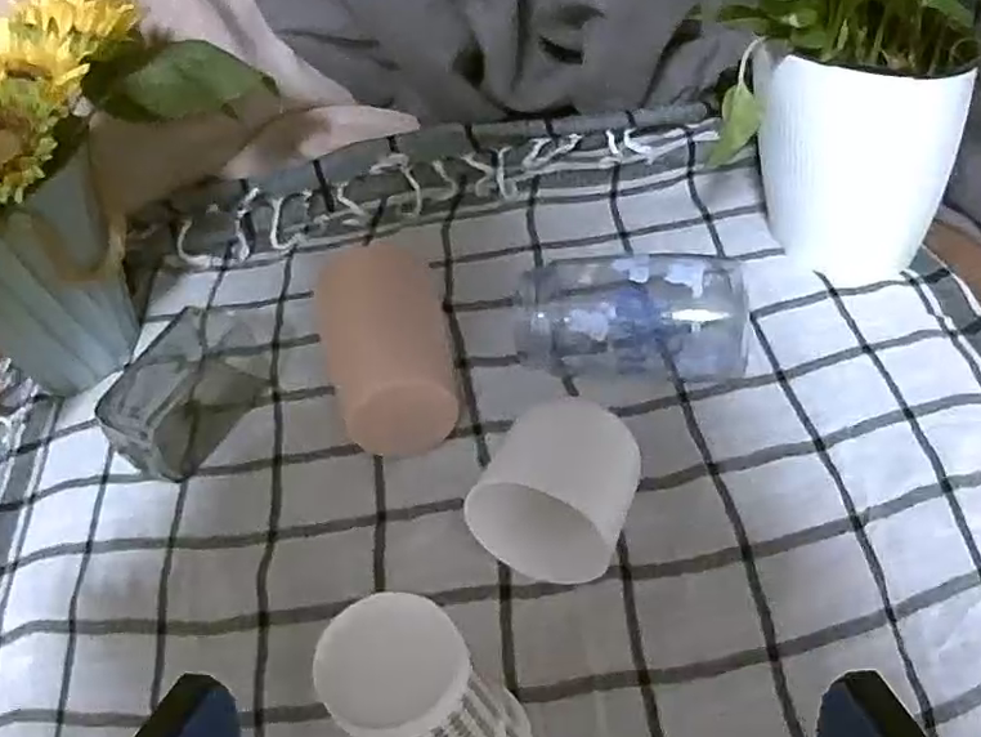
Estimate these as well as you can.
Input: If the pink cup located at x=383, y=325 is pushed straight away from the paper cup located at x=547, y=504, which way does the pink cup located at x=383, y=325 slide in the image, right or left?
Options: left | right
Output: left
Input: A horizontal scan of the image sees the paper cup located at x=547, y=504 before the pink cup located at x=383, y=325. At which edge, left or right, does the scan finish?
Options: right | left
Output: left
